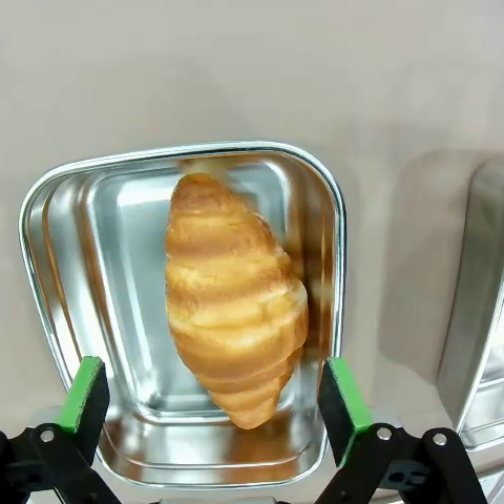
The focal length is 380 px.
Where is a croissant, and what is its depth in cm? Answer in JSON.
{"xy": [233, 305], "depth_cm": 16.2}
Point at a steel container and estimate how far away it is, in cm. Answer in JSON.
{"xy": [70, 264], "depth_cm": 17.7}
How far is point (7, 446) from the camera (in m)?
0.083
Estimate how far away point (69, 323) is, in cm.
17.2
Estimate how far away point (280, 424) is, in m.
0.218
